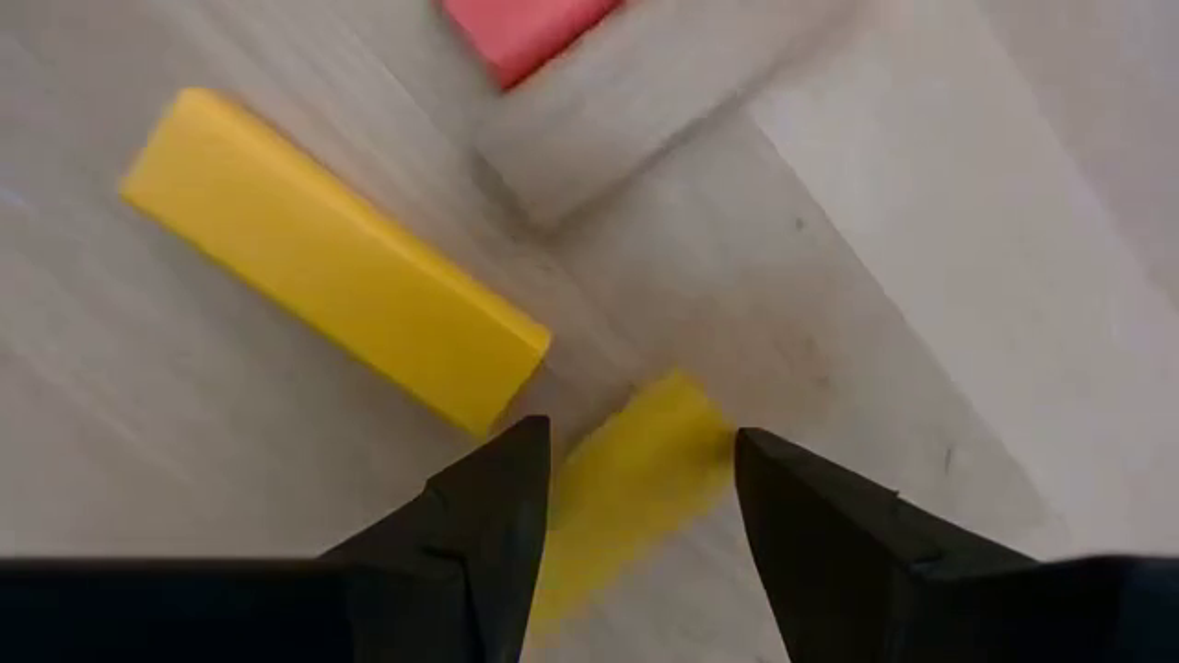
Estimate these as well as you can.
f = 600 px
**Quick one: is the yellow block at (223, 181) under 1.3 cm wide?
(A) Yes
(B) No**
(B) No

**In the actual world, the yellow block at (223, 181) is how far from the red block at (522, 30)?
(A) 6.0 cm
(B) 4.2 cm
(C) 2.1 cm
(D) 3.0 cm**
(A) 6.0 cm

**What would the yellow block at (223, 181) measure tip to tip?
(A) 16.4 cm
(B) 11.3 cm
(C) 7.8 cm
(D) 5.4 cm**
(C) 7.8 cm

